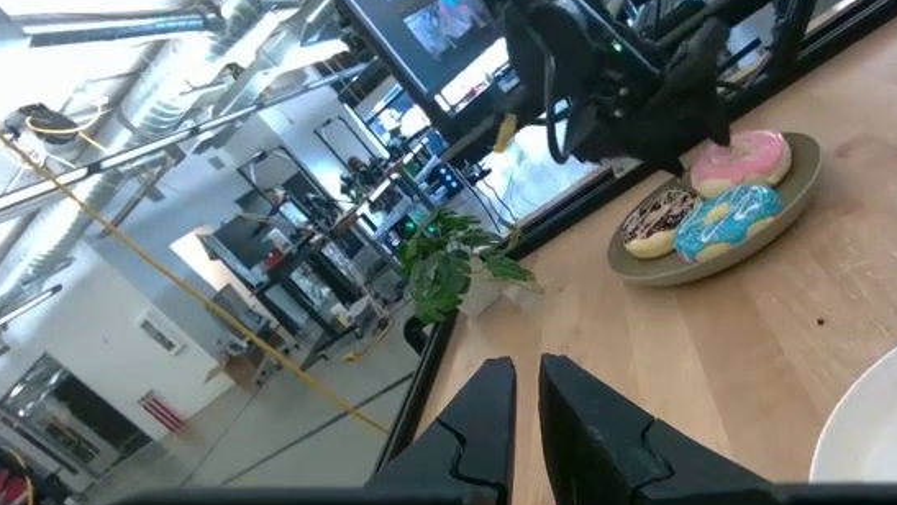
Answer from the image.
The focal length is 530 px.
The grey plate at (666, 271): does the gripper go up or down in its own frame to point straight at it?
down
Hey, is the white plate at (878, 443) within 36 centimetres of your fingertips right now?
yep
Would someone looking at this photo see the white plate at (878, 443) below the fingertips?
yep
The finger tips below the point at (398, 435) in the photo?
nope
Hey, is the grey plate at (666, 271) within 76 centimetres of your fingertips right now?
yep
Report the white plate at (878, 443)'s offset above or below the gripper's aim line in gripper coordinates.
down by 8.9 centimetres
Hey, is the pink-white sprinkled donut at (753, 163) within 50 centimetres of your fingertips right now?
yep
